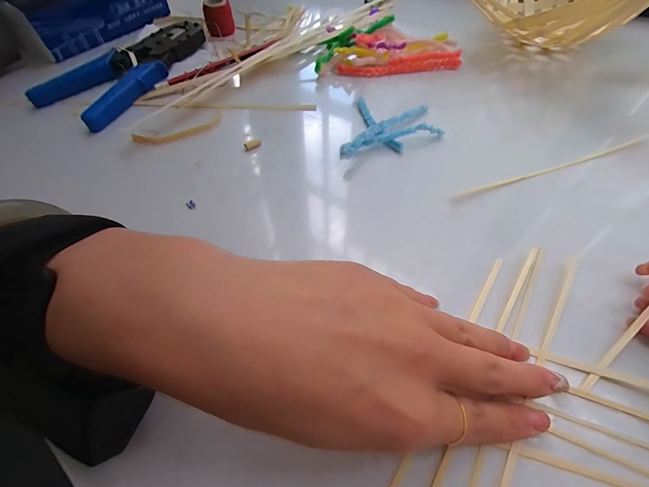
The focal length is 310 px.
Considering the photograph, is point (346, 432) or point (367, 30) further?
point (367, 30)

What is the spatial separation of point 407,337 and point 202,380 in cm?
6.7

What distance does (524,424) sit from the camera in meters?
0.13

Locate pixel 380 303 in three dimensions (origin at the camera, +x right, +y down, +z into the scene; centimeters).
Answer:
(2.0, 2.2, 11.3)

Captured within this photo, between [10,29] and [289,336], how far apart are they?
57.5cm

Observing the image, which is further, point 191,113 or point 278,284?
point 191,113

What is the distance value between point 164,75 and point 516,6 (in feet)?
1.35

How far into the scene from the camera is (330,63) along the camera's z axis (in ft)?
1.09

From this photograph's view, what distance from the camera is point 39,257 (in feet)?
0.31

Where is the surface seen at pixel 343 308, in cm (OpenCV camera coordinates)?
(0.6, 2.3, 10.6)

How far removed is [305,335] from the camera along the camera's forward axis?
0.314 ft

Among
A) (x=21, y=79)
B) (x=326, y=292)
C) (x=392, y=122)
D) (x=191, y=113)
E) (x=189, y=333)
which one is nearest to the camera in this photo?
(x=189, y=333)

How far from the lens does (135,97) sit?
1.035ft

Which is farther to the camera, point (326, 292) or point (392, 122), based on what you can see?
point (392, 122)

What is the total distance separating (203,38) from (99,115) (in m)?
0.17

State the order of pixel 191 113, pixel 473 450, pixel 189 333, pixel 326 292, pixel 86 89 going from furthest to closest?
1. pixel 86 89
2. pixel 191 113
3. pixel 473 450
4. pixel 326 292
5. pixel 189 333

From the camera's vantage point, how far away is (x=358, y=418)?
0.09 meters

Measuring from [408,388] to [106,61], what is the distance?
0.43 metres

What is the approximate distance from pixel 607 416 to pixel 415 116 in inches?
9.69

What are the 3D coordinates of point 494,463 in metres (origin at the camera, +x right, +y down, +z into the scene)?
(0.071, 0.092, 0.130)

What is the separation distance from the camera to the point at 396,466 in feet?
0.43

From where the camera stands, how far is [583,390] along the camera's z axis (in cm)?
14.8

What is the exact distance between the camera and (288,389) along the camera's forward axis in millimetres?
91
